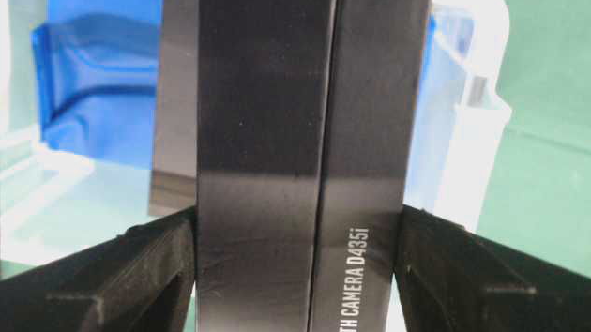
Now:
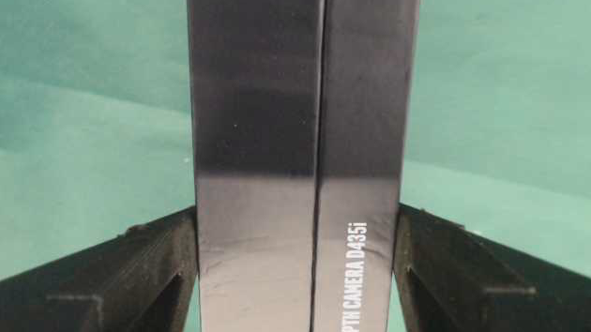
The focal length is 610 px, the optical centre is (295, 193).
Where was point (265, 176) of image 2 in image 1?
moved
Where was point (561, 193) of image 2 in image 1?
out of view
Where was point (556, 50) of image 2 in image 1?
hidden
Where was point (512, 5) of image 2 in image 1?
hidden
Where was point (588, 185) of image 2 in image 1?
out of view
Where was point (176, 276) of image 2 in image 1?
on the gripper
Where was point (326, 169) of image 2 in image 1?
moved
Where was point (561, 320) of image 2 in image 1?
on the gripper
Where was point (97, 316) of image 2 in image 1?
on the gripper
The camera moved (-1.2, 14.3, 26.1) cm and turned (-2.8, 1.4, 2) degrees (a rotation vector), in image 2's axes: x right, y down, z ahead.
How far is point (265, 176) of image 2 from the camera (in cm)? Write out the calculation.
Match in image 1: it moved, so can't triangulate
Estimated depth: about 13.8 cm
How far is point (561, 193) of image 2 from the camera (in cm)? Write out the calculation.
Match in image 1: out of view, so can't triangulate
Estimated depth: about 28.6 cm
